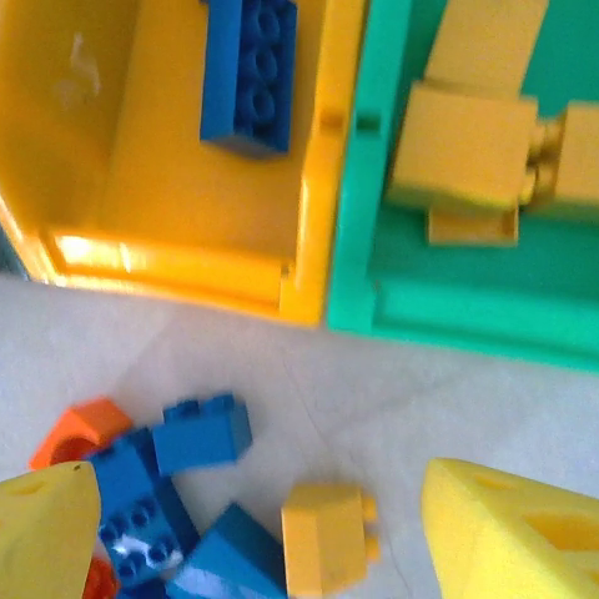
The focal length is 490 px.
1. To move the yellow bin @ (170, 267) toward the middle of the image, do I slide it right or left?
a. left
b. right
b. right
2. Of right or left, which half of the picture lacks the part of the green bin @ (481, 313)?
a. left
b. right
a. left
